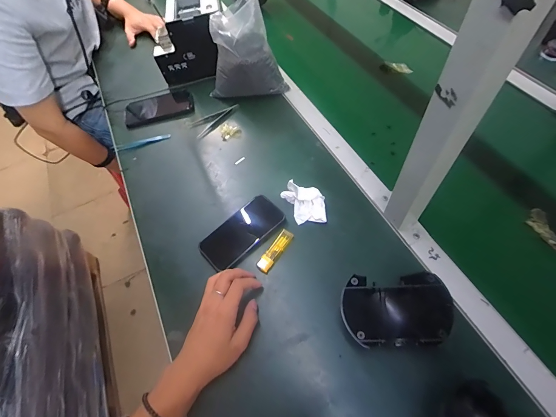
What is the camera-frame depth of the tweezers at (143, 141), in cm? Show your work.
Edges: (115, 150), (171, 135)
True size across the line of sight ≈ 12.7 cm
Apparent size = √((171 - 115)² + (150 - 135)²) = 58 px
Focal length ≈ 300 px
Distance = focal length × true size / apparent size = 300 × 12.7 / 58 = 65.7 cm
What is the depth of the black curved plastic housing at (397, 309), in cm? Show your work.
Edges: (340, 312), (453, 307)
True size across the line of sight ≈ 15.2 cm
Apparent size = √((453 - 340)² + (312 - 307)²) = 113 px
Distance = focal length × true size / apparent size = 300 × 15.2 / 113 = 40.4 cm
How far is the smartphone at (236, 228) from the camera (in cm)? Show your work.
Edges: (208, 262), (273, 203)
True size across the line of sight ≈ 15.2 cm
Apparent size = √((273 - 208)² + (262 - 203)²) = 88 px
Distance = focal length × true size / apparent size = 300 × 15.2 / 88 = 51.8 cm
